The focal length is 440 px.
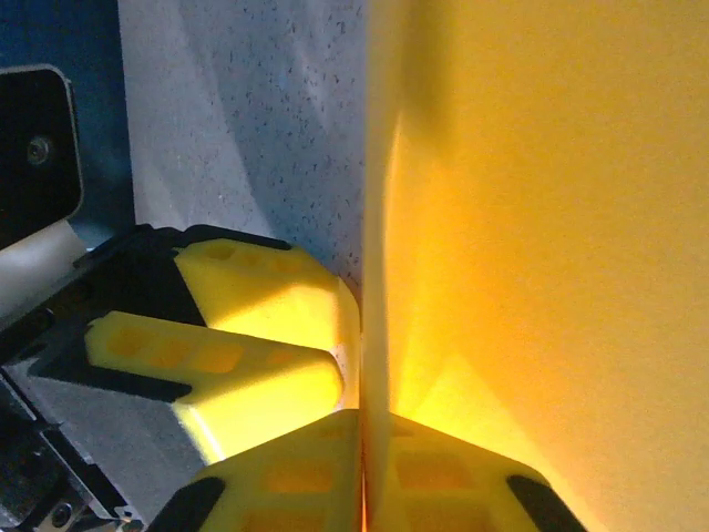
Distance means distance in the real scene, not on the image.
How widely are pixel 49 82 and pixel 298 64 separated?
0.271ft

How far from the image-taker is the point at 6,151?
109 millimetres

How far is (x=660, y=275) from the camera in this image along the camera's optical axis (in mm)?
71

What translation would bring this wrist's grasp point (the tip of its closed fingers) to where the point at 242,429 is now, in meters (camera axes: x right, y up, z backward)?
(-0.027, -0.001, -0.005)

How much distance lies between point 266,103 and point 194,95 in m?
0.122

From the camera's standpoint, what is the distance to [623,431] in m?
0.079

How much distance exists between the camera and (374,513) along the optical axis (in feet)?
0.182

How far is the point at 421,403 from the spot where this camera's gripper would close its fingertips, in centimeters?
3.8

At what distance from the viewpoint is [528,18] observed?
8.4 cm

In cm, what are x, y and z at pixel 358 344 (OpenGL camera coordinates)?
(0.1, -2.4, -14.4)

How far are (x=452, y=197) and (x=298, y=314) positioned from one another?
6.3cm

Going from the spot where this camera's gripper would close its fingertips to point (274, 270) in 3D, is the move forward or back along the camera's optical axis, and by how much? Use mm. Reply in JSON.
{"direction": "forward", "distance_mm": 48}

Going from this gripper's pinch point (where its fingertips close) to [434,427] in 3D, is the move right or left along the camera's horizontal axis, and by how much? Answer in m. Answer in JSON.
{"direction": "right", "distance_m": 0.021}

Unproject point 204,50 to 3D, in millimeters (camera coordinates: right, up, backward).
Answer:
(-91, 132, -259)

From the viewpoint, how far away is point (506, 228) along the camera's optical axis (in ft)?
0.311

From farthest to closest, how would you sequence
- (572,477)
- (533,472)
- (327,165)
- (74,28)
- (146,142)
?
(74,28), (146,142), (327,165), (572,477), (533,472)

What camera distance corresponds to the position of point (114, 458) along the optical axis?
10.4 centimetres

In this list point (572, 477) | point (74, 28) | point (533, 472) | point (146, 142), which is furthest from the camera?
point (74, 28)

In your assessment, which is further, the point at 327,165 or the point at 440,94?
the point at 327,165

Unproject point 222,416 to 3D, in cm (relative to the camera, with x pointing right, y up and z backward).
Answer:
(-2.9, -3.2, -9.4)

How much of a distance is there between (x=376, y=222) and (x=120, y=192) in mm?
601

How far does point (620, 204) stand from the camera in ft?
0.246

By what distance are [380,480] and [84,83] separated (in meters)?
0.671

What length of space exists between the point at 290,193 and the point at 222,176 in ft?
0.305

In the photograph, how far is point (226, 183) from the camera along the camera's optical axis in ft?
0.824

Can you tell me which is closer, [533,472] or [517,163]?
[533,472]

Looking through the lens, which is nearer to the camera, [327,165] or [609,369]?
[609,369]
